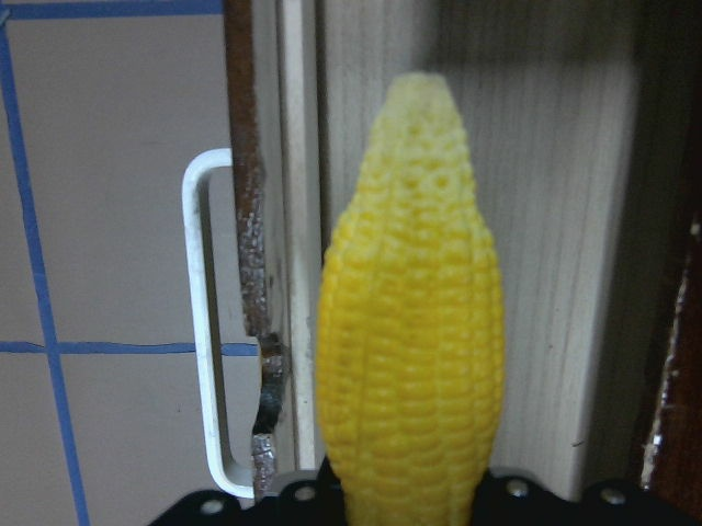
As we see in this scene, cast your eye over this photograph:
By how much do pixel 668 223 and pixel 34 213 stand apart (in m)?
0.403

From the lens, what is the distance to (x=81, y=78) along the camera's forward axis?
348 mm

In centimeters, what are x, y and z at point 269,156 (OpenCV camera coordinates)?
(-2.6, -3.1, 15.0)

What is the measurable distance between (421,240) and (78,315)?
0.379 meters

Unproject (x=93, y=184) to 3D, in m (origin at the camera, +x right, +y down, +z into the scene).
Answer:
(-0.192, -0.056, 0.370)

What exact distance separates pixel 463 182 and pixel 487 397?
0.158 ft

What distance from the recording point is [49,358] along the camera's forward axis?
1.367 ft

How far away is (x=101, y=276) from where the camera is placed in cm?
39.2

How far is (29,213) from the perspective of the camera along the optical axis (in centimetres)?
37.9

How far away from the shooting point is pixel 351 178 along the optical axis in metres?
0.159

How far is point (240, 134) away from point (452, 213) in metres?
0.071

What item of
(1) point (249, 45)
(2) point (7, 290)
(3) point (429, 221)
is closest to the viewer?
(3) point (429, 221)

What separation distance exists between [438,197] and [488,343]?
3.5 centimetres

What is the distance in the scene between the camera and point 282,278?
0.163m

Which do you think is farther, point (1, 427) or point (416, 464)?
point (1, 427)

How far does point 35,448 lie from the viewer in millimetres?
443

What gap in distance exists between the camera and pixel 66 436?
440 mm

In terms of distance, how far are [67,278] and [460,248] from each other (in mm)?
375

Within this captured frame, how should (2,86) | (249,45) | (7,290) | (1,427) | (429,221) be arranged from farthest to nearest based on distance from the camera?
(1,427), (7,290), (2,86), (249,45), (429,221)

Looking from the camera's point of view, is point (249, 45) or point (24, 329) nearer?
point (249, 45)

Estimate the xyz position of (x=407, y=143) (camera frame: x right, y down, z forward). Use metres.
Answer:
(0.010, -0.025, 0.108)

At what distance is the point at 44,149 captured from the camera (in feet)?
1.190

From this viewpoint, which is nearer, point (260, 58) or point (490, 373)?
point (490, 373)
